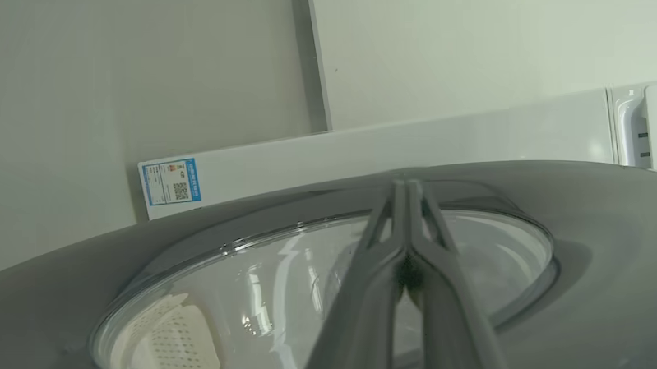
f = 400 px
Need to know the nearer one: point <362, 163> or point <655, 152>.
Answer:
point <655, 152>
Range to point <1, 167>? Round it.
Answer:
23 inches
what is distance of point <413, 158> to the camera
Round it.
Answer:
20 inches
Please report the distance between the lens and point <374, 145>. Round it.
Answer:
21 inches
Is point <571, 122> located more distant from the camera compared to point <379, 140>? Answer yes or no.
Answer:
no
